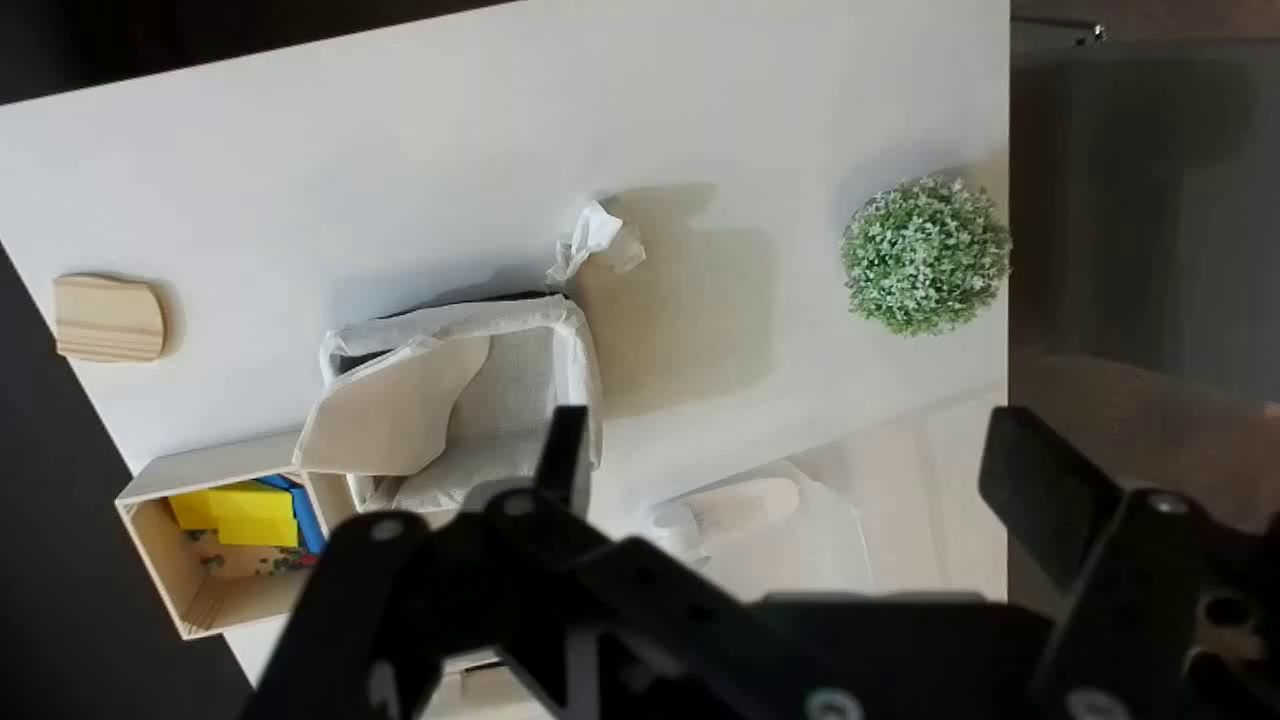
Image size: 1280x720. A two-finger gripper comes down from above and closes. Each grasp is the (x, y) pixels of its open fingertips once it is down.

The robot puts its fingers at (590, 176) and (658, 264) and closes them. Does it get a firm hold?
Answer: No

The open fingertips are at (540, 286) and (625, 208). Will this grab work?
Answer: No

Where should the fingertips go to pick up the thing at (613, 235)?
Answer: [[561, 203], [637, 284]]

